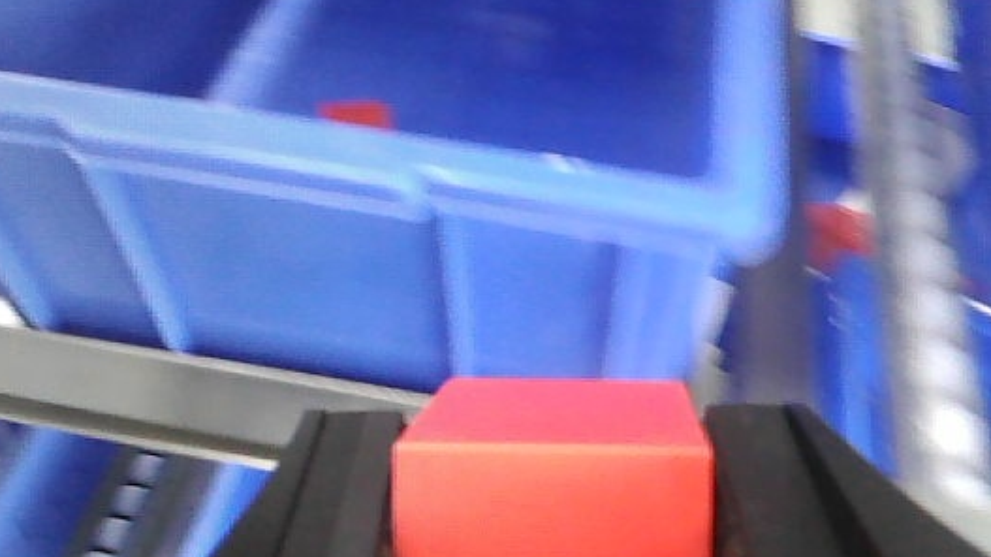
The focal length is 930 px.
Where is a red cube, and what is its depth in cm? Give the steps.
Location: (553, 501)
Edges: (395, 540), (709, 540)
Size in the image = 709 - 395 = 314 px
Actual size ≈ 3.2 cm
Distance = focal length × actual size / size in the image = 930 × 3.2 / 314 = 9.5 cm
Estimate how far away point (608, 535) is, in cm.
9.6
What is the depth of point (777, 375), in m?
0.440
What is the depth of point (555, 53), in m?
0.630
